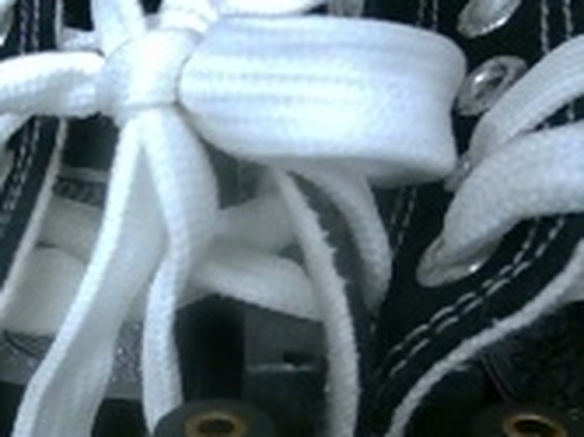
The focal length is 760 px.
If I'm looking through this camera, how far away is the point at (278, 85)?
0.083 metres
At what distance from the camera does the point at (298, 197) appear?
0.089 metres
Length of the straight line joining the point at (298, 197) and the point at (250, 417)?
0.027 metres
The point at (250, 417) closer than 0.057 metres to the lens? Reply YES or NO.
NO
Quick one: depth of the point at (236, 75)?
0.083 metres
